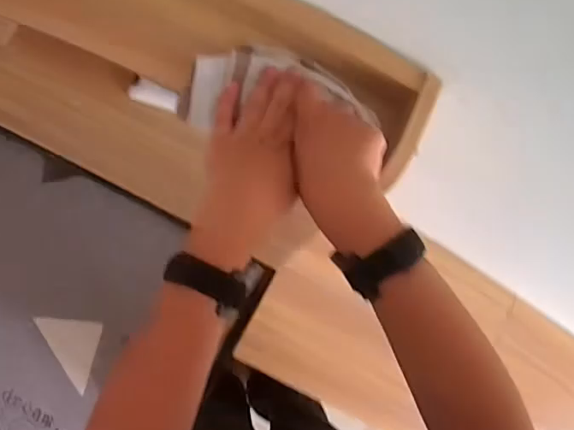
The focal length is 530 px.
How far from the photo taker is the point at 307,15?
44.7cm

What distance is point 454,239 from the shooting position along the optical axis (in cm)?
90.6

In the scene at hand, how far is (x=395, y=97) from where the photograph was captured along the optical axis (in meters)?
0.47

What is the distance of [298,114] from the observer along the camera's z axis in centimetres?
45.3

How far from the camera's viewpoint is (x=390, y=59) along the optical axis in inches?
17.94

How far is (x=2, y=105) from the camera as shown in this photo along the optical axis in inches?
29.81
